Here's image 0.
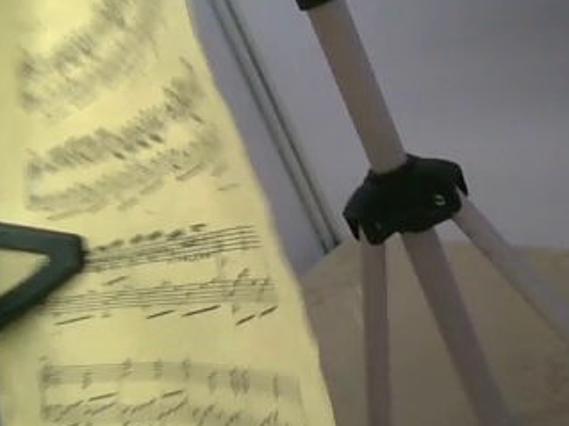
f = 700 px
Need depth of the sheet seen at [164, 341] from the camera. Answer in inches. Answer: It's roughly 10.2 in from the lens.
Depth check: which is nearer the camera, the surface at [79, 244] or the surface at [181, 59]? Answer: the surface at [181, 59]
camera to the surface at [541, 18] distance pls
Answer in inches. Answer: 26.2 in from the camera.
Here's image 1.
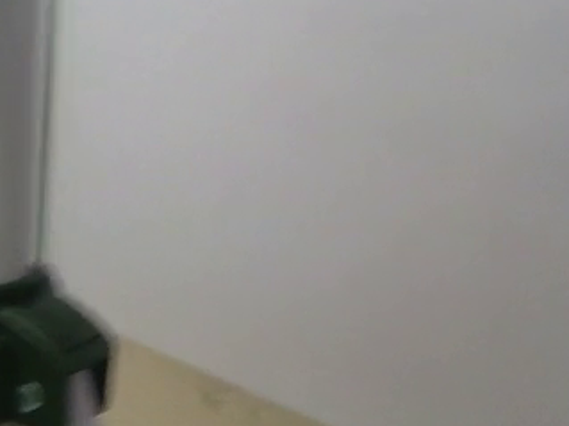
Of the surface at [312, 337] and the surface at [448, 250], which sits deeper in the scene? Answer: The surface at [312, 337] is more distant.
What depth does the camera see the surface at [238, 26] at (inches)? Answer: I'd say 29.6 in.
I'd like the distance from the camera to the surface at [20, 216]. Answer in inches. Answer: Somewhere near 6.3 in.
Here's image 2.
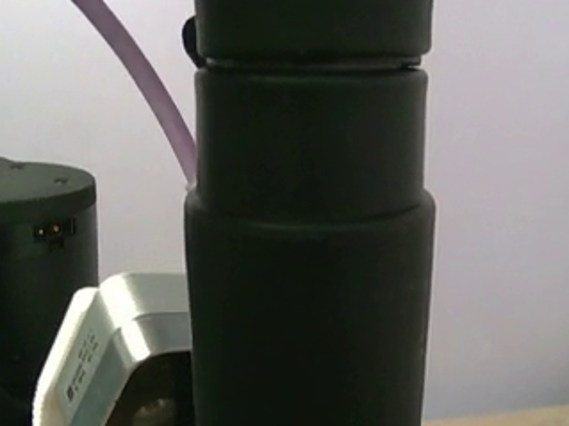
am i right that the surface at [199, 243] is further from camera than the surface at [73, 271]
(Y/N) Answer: N
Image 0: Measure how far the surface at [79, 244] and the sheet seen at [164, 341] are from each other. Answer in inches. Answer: Around 2.5 in.
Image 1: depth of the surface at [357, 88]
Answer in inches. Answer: Roughly 26.7 in from the viewpoint.
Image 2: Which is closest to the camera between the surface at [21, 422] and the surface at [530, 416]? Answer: I'd say the surface at [21, 422].
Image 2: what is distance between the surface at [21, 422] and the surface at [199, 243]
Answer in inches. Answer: Best guess: 6.7 in.
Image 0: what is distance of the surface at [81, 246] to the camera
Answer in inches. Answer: The surface at [81, 246] sits about 11.5 in away.
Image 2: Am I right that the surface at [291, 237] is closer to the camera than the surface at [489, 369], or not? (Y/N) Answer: Y
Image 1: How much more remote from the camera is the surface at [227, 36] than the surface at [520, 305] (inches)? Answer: That's about 6.0 in.
